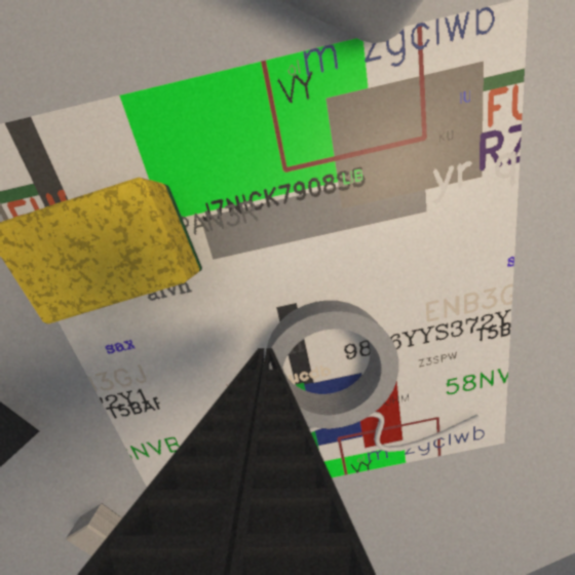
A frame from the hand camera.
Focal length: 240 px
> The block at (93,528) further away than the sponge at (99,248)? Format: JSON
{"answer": true}
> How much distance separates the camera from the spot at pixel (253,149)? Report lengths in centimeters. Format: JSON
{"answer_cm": 16.2}
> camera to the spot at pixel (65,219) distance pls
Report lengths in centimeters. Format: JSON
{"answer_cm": 13.6}
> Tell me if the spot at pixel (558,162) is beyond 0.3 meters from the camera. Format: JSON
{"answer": false}
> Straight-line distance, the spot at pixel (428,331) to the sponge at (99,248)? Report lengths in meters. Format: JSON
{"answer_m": 0.244}
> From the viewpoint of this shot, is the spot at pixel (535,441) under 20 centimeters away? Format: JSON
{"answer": false}
